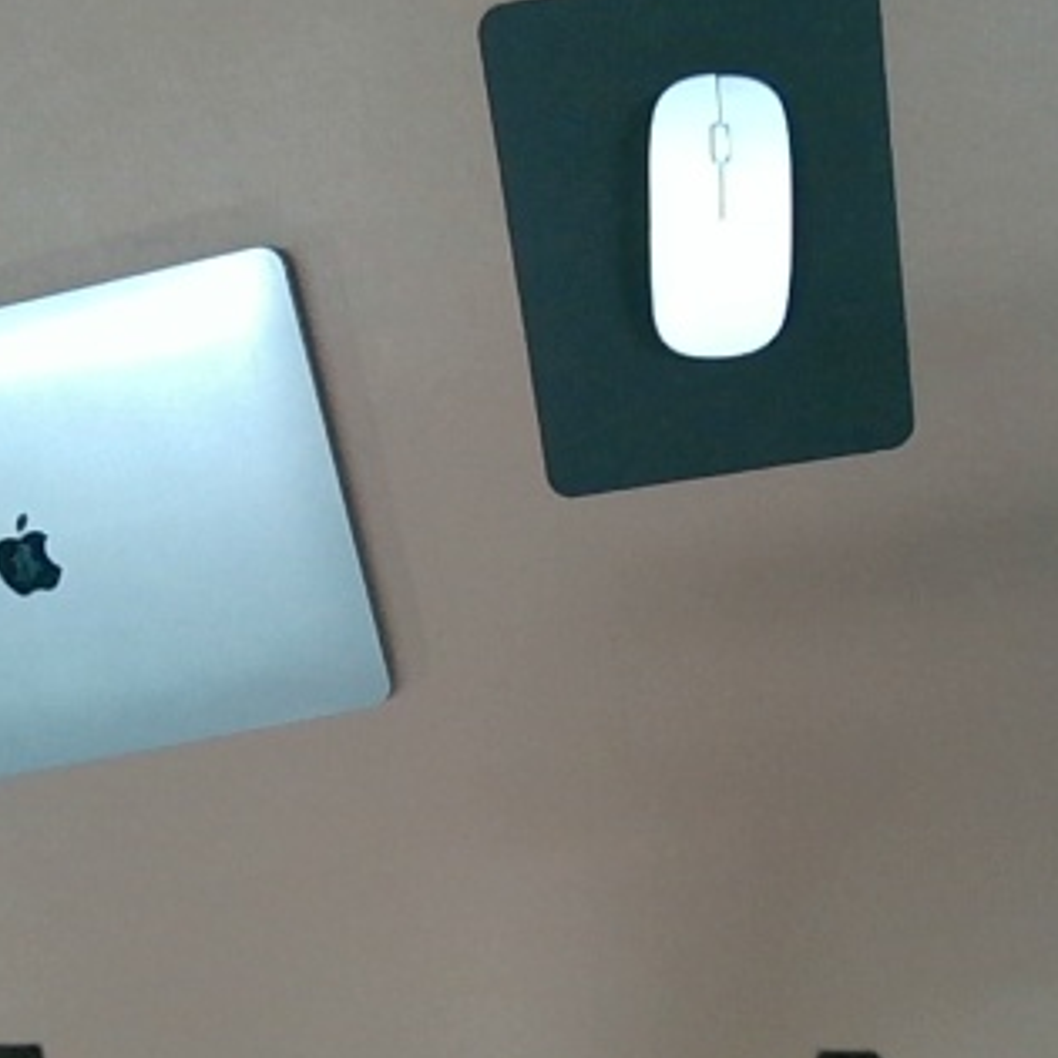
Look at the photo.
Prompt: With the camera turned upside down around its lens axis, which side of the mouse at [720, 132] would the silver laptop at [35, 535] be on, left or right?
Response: right

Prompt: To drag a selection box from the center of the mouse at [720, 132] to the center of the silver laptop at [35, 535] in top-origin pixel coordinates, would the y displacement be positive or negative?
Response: positive

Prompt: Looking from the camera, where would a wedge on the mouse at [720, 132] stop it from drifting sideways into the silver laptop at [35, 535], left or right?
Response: left

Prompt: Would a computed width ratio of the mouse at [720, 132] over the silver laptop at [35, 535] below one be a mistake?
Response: no

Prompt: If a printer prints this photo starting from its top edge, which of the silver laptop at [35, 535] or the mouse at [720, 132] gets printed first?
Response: the mouse

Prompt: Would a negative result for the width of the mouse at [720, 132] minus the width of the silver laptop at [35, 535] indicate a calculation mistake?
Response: no

